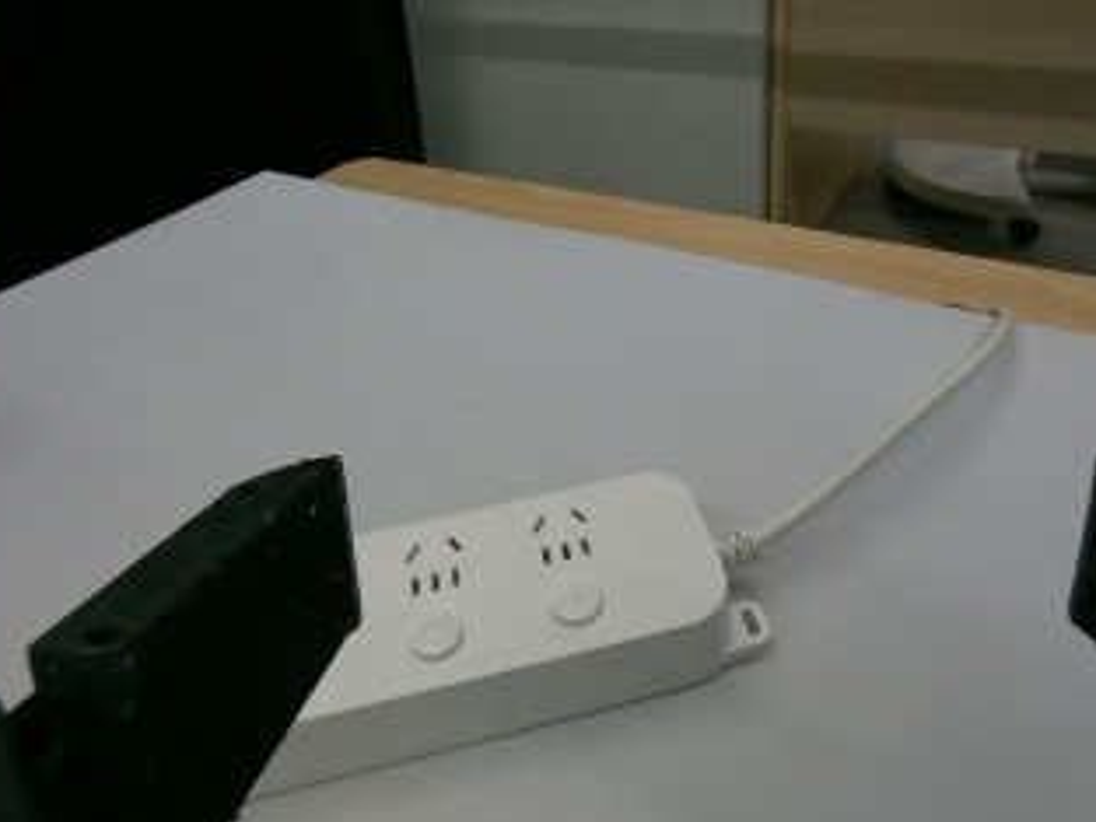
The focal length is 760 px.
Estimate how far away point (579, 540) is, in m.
0.247
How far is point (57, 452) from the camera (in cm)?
35.6
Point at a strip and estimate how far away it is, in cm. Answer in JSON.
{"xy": [509, 606], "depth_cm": 22.9}
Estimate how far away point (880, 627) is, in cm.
24.7
